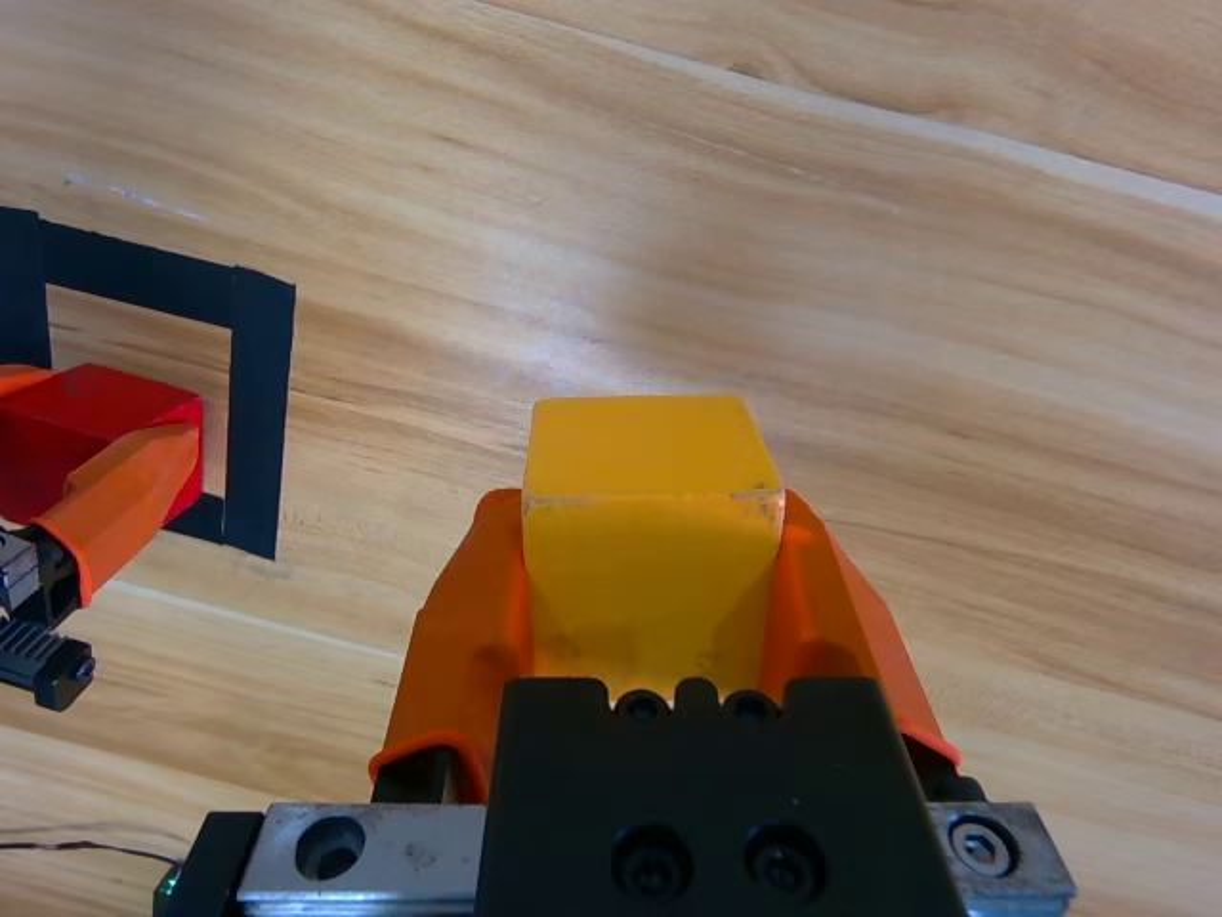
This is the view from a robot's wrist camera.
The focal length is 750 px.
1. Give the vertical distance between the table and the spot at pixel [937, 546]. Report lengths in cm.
0.0
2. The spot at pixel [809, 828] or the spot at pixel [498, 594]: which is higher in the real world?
spot at pixel [809, 828]
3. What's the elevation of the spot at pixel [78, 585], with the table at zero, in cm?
8.0
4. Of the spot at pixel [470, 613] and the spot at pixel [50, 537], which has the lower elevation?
spot at pixel [50, 537]
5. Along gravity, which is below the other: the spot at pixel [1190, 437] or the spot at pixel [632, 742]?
spot at pixel [1190, 437]
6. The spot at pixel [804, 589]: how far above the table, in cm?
12.8
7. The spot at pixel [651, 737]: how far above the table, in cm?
16.6
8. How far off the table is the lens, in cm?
22.5
